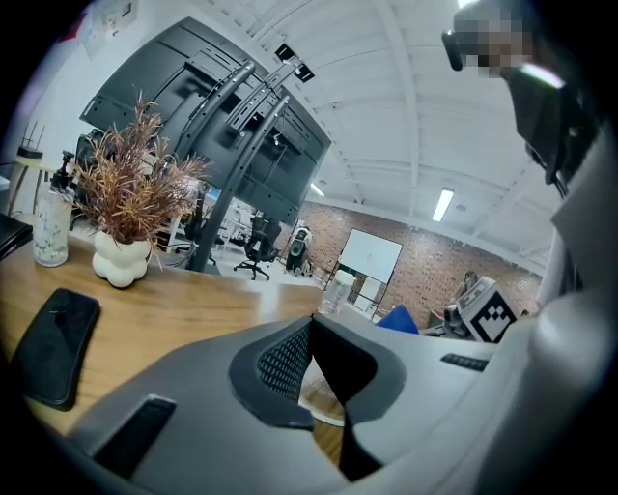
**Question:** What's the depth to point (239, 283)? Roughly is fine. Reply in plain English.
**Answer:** Measured from the camera, point (239, 283) is 41 centimetres away.

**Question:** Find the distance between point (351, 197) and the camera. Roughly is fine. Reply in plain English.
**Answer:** From the viewpoint of this photo, point (351, 197) is 388 centimetres away.

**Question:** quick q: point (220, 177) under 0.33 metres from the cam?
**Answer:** no

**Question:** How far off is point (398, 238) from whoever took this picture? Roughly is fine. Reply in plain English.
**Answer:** Looking through the camera, point (398, 238) is about 328 centimetres away.

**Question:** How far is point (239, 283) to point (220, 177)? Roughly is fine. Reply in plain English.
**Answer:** A string stretched from point (239, 283) to point (220, 177) would measure 41 centimetres.

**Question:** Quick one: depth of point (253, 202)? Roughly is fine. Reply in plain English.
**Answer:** The range from the camera to point (253, 202) is 63 centimetres.

